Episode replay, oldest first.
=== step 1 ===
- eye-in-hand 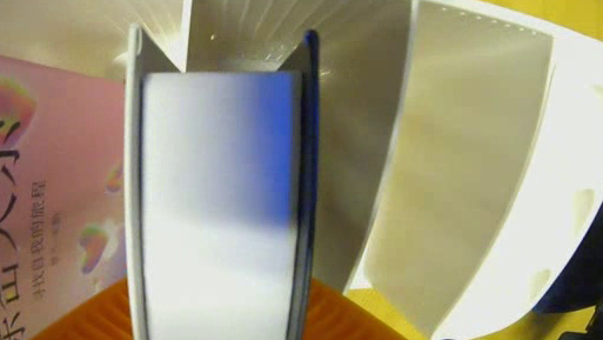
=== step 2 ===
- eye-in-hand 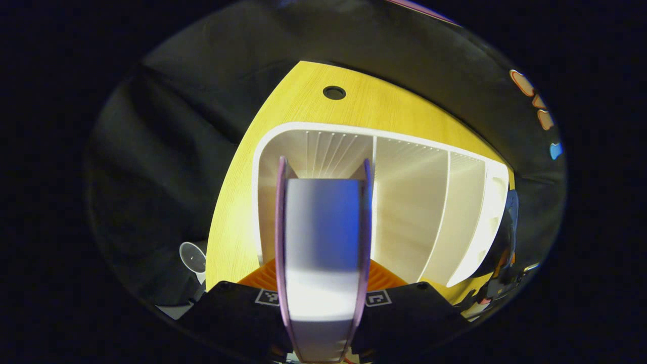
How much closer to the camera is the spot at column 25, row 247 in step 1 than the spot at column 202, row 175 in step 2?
384 mm
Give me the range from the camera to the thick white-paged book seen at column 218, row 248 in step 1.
73 mm
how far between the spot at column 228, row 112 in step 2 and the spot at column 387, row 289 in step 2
551 mm
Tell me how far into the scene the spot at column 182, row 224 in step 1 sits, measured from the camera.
71 mm
